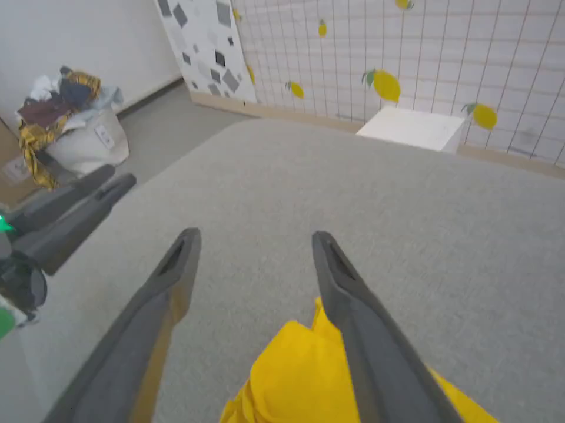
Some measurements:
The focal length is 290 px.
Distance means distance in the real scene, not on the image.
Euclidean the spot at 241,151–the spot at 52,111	116cm
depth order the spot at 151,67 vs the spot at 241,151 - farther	the spot at 151,67
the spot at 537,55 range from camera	64cm
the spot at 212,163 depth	45cm
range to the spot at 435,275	25cm
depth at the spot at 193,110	168cm
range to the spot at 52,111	111cm
